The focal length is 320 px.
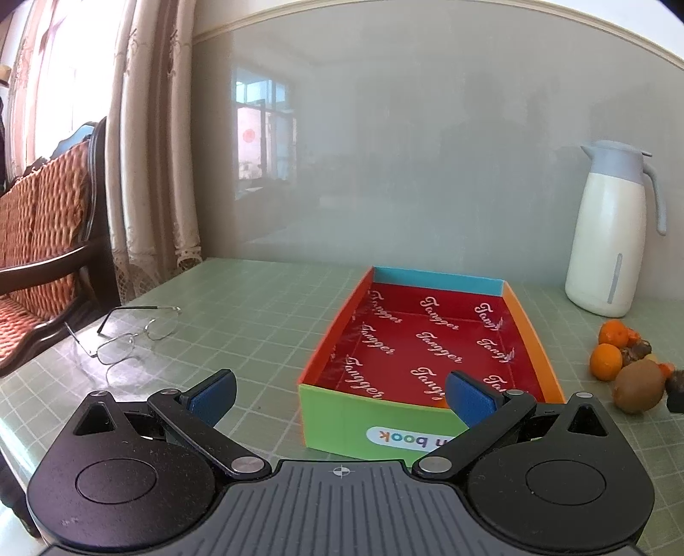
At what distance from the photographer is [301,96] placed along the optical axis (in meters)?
0.509

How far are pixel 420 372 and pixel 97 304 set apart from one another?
2.420ft

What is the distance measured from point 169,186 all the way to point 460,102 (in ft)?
1.902

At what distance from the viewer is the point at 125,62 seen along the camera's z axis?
1.345 ft

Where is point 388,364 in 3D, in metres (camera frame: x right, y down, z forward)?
(0.044, 0.064, 0.291)

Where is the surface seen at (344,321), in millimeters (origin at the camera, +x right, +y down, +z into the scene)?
(3, 23, 278)

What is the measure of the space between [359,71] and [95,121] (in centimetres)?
71.5

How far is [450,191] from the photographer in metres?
0.498

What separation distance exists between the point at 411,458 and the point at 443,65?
0.561 m

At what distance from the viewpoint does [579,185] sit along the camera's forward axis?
0.415 metres

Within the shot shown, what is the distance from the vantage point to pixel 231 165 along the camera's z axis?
597 mm

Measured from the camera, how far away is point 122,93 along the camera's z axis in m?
0.434

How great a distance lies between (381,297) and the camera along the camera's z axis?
1.278 ft

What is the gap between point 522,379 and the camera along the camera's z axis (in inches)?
9.24

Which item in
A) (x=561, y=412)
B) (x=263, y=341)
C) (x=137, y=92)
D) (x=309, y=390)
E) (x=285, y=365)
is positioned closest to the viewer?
(x=561, y=412)

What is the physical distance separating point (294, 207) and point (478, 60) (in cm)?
44.1

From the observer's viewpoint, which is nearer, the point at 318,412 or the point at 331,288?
the point at 318,412

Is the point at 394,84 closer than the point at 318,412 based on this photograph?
No

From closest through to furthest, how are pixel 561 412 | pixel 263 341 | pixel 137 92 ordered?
pixel 561 412 < pixel 263 341 < pixel 137 92

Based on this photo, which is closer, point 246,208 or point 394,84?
point 394,84

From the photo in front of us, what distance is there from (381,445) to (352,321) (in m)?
0.142

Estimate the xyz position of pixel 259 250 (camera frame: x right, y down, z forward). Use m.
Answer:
(-0.170, -0.094, 0.644)

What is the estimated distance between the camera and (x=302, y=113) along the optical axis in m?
0.521
